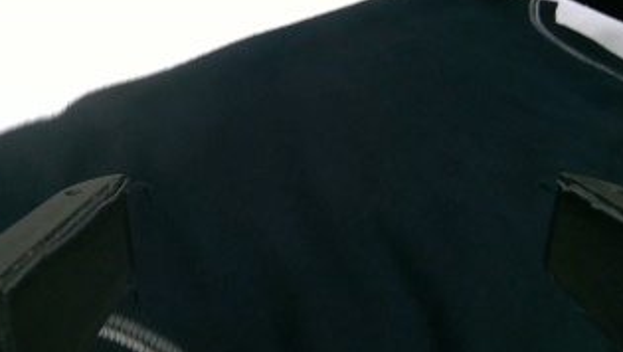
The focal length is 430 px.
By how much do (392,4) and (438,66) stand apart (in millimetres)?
94

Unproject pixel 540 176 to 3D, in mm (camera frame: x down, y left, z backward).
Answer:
(0, -136, -261)

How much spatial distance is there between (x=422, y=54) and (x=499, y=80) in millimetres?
60

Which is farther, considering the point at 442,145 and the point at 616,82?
the point at 616,82

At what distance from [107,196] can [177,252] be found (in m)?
0.11

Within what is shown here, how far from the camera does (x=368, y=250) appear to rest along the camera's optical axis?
20.5cm

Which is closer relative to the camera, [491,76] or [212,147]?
[212,147]

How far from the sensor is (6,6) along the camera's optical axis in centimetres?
29.7

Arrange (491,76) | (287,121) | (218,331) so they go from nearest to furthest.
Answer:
(218,331)
(287,121)
(491,76)

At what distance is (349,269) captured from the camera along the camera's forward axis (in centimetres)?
19.7

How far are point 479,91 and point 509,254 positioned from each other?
0.14 m

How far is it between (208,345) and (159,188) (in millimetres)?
80

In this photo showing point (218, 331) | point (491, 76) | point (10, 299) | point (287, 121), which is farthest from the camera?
point (491, 76)

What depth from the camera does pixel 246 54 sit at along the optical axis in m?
0.30

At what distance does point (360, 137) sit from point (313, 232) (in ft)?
0.25

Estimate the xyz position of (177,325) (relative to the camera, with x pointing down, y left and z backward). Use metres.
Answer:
(0.059, 0.054, -0.170)

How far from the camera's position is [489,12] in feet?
1.31

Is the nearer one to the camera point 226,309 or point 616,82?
point 226,309

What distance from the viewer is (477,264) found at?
0.21 meters

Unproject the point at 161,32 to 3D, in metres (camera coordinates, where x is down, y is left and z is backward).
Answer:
(-0.104, 0.109, -0.304)

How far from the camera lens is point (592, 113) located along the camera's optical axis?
1.025ft

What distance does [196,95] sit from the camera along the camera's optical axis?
25.9 centimetres

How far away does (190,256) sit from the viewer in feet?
0.62
